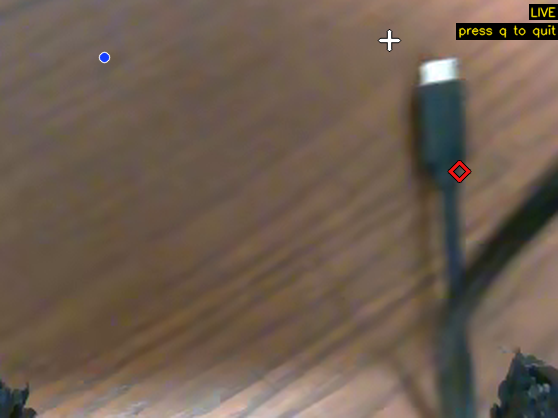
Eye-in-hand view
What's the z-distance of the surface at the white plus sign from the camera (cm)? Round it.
16cm.

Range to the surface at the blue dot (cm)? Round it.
14cm.

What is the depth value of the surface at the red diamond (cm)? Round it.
16cm.

